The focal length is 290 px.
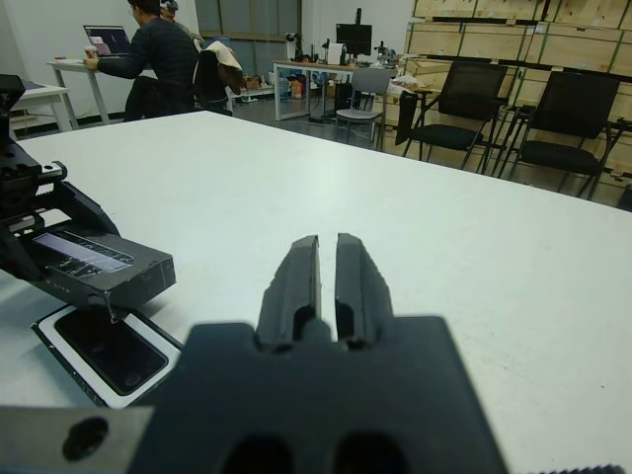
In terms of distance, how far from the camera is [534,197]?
43.2 cm

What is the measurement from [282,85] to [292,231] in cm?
378.7

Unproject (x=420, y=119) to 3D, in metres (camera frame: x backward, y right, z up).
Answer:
(-2.020, 0.647, 0.921)

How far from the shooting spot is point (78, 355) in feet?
0.548

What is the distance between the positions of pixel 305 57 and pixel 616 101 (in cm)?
274.7

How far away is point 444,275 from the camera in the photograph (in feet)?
0.907

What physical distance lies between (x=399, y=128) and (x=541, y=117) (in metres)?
0.819

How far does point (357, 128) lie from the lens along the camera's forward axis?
113.36 inches

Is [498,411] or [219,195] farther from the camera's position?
[219,195]

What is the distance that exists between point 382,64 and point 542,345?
10.697ft

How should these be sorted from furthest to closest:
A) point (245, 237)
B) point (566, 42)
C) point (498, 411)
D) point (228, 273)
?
point (566, 42) → point (245, 237) → point (228, 273) → point (498, 411)

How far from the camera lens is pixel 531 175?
189.3cm

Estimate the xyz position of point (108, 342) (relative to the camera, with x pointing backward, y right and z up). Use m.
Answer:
(-0.176, -0.132, -0.054)

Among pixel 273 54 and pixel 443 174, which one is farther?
pixel 273 54

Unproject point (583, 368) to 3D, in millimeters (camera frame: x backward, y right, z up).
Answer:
(-198, 177, -79)

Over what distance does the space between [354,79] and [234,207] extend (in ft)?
7.905

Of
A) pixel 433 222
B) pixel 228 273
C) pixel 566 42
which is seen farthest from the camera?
pixel 566 42

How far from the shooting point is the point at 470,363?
19.9cm

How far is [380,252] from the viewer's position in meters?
0.303

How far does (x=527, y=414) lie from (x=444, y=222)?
0.757 ft

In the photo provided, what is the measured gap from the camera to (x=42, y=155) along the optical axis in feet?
1.643

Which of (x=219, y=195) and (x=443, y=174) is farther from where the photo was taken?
(x=443, y=174)

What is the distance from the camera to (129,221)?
1.085ft
